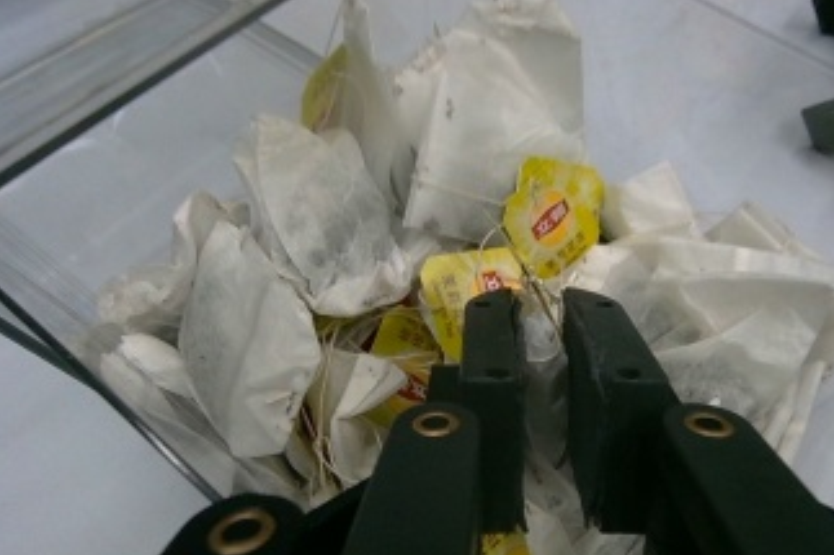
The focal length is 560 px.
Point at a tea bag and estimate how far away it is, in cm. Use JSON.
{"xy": [249, 344], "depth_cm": 12.6}
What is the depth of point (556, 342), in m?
0.103
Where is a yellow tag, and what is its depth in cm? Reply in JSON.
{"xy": [553, 205], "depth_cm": 16.0}
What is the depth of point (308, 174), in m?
0.142
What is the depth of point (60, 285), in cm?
19.7
